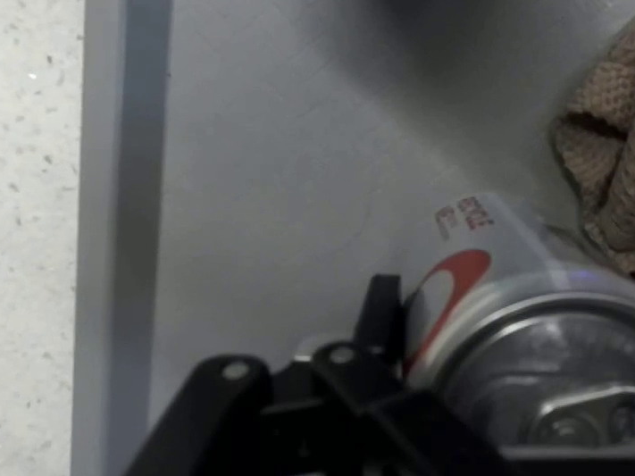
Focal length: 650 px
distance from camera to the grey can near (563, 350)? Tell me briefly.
Maybe 12.0 cm.
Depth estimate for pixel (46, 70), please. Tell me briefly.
Depth: 22.3 cm.
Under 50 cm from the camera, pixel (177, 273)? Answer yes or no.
Yes
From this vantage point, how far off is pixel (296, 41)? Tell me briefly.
20.7 cm.
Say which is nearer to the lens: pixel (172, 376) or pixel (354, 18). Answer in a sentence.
It's pixel (354, 18).
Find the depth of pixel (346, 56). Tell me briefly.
20.5 cm.
